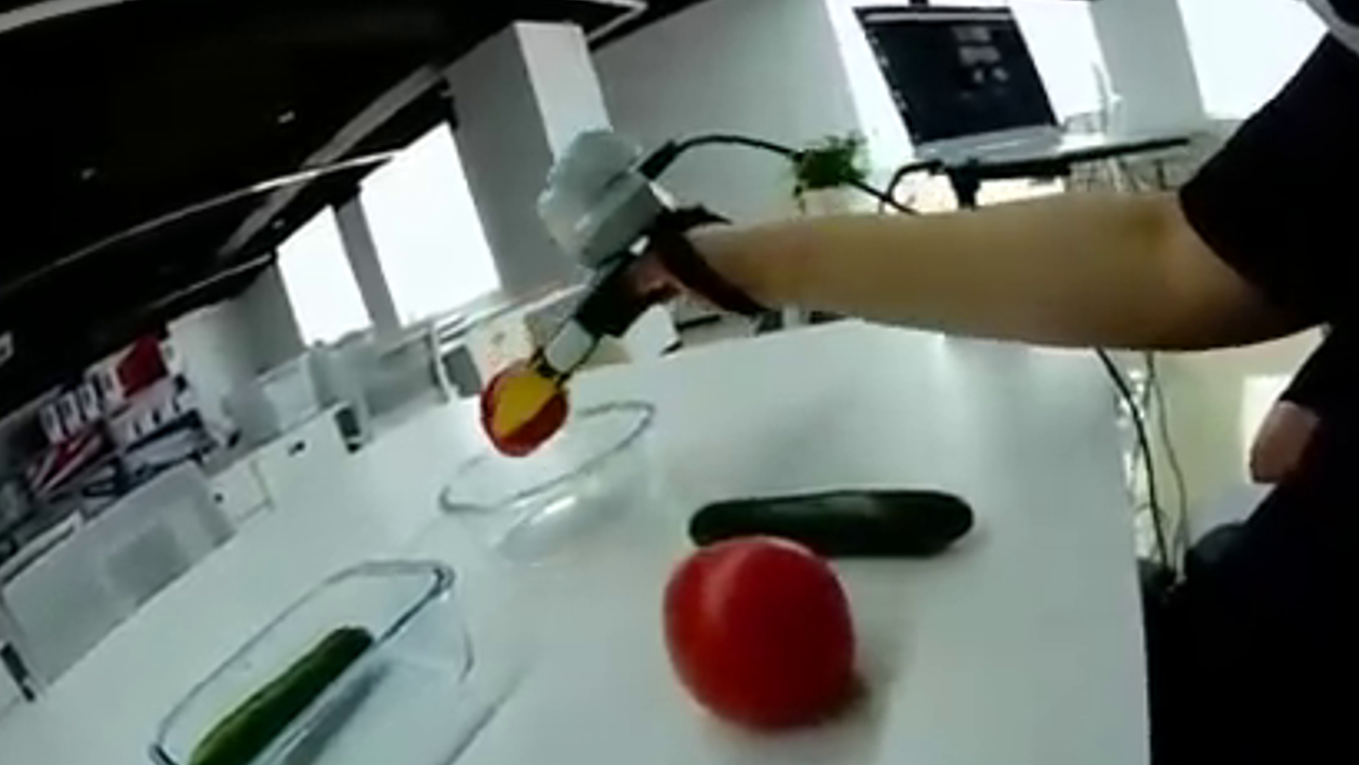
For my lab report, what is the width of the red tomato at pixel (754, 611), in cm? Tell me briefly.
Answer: Maybe 6.8 cm.
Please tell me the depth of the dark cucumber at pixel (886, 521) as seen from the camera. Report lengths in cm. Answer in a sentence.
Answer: That's 34.0 cm.
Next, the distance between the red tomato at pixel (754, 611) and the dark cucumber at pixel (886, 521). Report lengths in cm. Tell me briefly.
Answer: Straight line: 12.0 cm.
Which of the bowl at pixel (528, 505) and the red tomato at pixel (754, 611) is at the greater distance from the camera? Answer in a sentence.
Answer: The bowl lies farther out.
